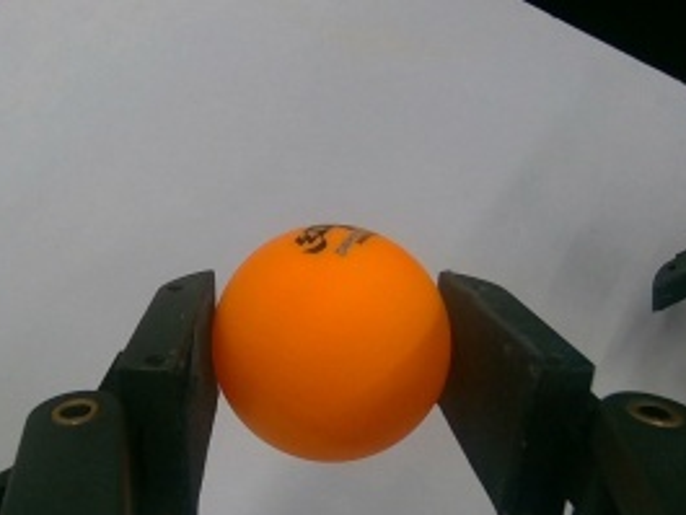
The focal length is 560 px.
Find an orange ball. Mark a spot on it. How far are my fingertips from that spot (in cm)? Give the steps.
Where the fingertips would meet: at (319, 320), depth ≈ 11.2 cm
Orange ball: at (332, 332), depth ≈ 8.5 cm
Ahead = object depth - fingertip depth = 8.5 - 11.2 = -2.7 cm
Right of the fingertips ≈ 0.0 cm
Down from the fingertips ≈ 0.1 cm
Distance = √(ahead² + right² + down²) = √((-2.7)² + 0.0² + 0.1²) = 2.7 cm
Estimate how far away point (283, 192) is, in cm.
27.5
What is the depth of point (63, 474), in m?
0.061
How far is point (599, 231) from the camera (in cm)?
29.6
